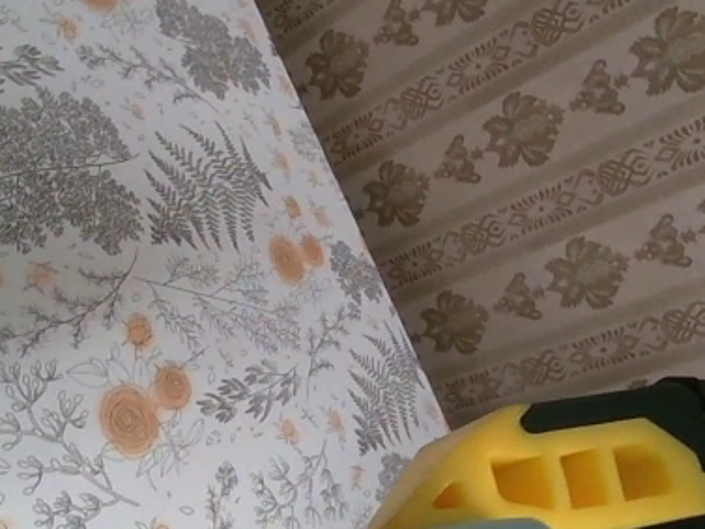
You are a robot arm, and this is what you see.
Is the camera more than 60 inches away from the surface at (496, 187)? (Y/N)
N
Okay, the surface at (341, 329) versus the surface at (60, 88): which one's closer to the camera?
The surface at (60, 88) is nearer.
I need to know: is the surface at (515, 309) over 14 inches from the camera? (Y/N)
Y
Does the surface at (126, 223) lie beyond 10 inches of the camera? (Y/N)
Y
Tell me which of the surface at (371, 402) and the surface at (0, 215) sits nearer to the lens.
Looks like the surface at (0, 215).
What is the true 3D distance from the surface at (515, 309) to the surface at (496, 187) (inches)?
About 4.6 inches apart.
